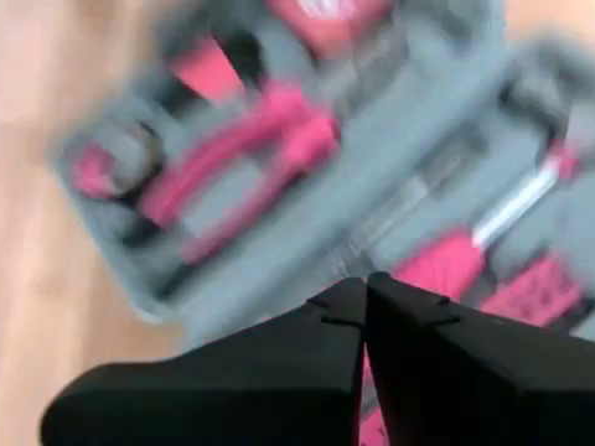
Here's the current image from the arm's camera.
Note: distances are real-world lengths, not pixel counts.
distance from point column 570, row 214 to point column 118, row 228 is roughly 20 cm
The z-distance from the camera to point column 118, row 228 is 21 cm.
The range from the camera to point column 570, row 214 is 14 cm.
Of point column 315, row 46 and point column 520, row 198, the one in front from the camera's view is point column 520, row 198.
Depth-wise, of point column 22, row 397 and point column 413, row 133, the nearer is point column 413, row 133.
